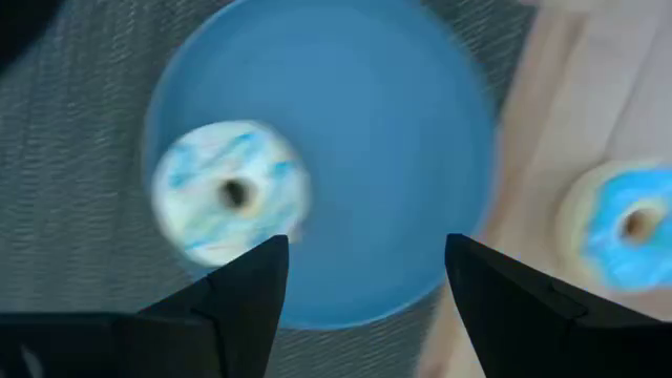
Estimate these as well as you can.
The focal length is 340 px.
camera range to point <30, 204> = 234 mm
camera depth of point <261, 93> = 213 mm
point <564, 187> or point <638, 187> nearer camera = Point <638, 187>
